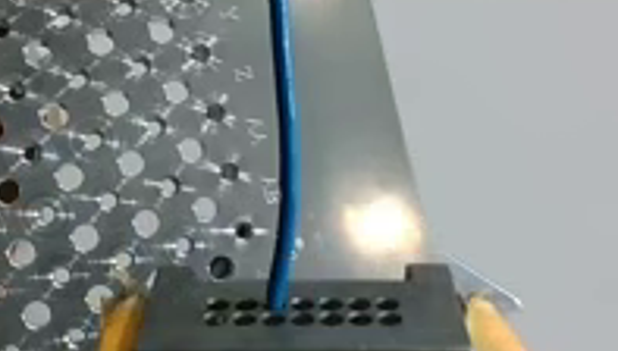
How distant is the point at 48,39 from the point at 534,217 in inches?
7.49

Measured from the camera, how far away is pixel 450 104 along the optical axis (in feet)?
1.164

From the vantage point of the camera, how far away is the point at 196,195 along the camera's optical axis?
12.01 inches

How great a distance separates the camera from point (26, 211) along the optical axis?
29.3 centimetres

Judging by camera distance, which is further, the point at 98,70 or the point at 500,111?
the point at 500,111

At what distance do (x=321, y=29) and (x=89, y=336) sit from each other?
12.6 cm

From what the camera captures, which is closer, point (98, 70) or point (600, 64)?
point (98, 70)

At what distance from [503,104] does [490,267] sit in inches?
2.44

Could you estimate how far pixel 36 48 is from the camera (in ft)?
0.977

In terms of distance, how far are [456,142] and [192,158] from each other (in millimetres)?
105

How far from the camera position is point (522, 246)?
14.25 inches

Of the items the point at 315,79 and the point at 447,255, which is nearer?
the point at 315,79

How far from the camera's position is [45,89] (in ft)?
0.974

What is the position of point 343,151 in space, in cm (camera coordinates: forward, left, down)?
(31.8, -1.2, -0.8)

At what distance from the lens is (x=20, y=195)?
0.962 feet

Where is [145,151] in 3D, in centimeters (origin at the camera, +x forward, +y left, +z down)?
(30.2, 5.2, -0.8)

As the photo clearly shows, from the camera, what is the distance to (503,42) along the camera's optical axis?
0.361 meters

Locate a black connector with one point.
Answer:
[299, 346]
